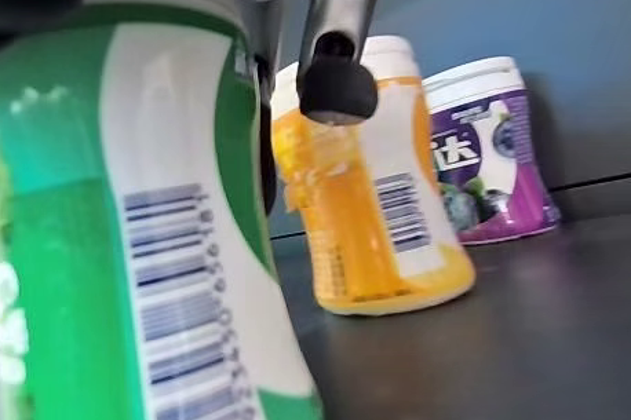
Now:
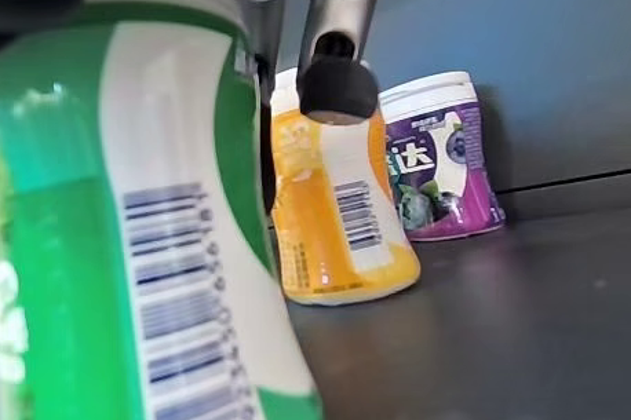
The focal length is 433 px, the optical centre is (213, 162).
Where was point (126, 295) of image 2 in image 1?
[126, 297]
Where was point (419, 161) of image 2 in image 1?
[461, 156]
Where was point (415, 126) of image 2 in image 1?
[456, 117]
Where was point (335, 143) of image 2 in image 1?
[373, 133]
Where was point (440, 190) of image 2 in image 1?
[486, 188]
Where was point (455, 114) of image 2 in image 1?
[501, 103]
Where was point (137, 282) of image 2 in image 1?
[137, 284]
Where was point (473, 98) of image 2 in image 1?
[520, 85]
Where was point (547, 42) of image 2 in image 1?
[599, 23]
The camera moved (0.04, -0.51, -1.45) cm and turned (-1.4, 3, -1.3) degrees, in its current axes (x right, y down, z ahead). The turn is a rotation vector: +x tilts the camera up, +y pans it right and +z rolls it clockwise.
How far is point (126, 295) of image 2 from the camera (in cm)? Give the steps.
Same point in image 1: (126, 297)
Lens distortion: small
With the camera's turn undone = (126, 297) rotated by (1.4, -3, 1.3) degrees = (100, 285)
Shift in x = 100 - 126 = -26 px
Pixels from centre = 100 - 213 = -113 px
Depth = (focal length * move right - pixels from centre * move ahead) / shift = (433 * 0.04 - (-113) * (-1.45)) / (-26) = (17.32 - 163.85) / (-26) = -146.53 / (-26) = 5.6 cm
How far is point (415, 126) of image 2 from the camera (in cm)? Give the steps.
Same point in image 1: (456, 117)
Lens distortion: small
With the camera's turn undone = (456, 117) rotated by (1.4, -3, 1.3) degrees = (429, 113)
Shift in x = 429 - 415 = 14 px
Pixels from centre = 429 - 213 = 216 px
Depth = (focal length * move right - pixels from centre * move ahead) / shift = (433 * 0.04 - 216 * (-1.45)) / 14 = (17.32 - (-313.2)) / 14 = 330.52 / 14 = 23.6 cm
